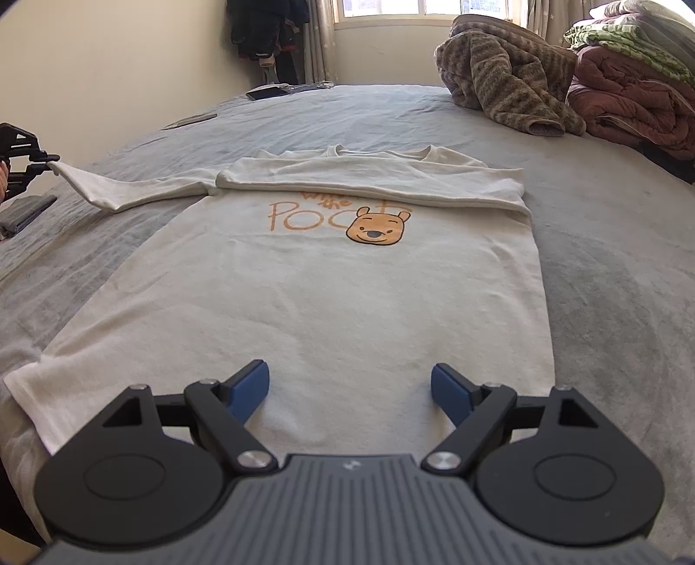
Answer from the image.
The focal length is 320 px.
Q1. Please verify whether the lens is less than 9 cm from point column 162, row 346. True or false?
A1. false

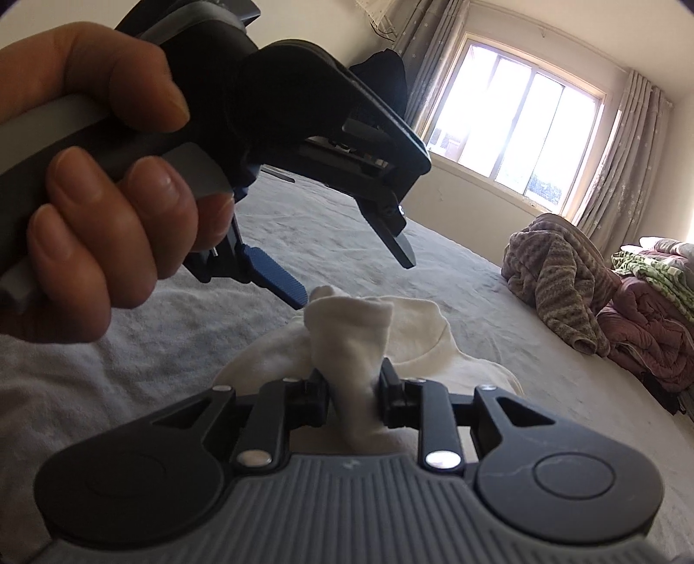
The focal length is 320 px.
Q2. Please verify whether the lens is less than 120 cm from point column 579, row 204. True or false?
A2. false

